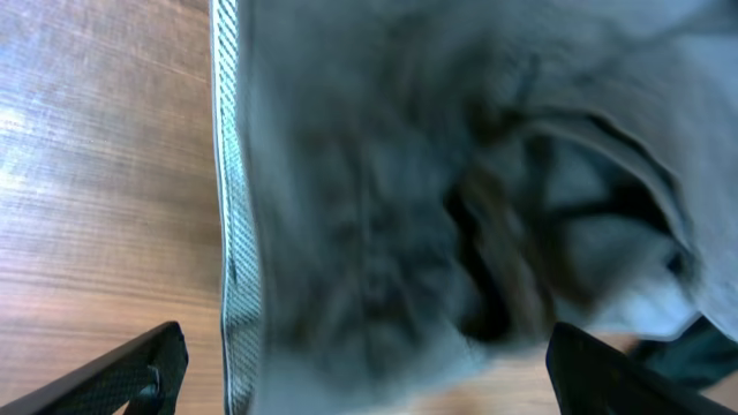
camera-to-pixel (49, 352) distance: 15.5 cm
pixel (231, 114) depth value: 12.0 cm
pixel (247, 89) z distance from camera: 11.7 cm
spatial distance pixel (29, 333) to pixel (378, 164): 15.3 cm
